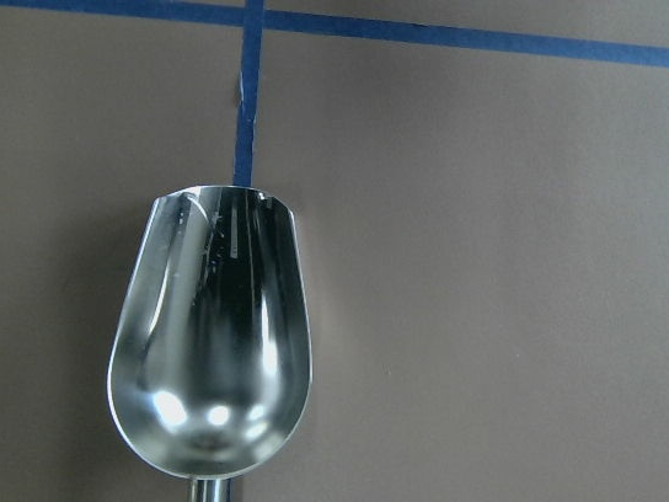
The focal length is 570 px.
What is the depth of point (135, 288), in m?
0.287
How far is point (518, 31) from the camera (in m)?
0.311
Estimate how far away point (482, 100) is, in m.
0.314
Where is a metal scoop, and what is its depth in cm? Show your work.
Position in the image: (213, 357)
Opposite edges: (110, 364), (303, 409)
Span in pixels = √((303 − 110)² + (409 − 364)²) = 198 px
Physical span ≈ 9.7 cm
Distance = focal length × physical span ÷ span in pixels = 570 × 9.7 ÷ 198 = 27.9 cm
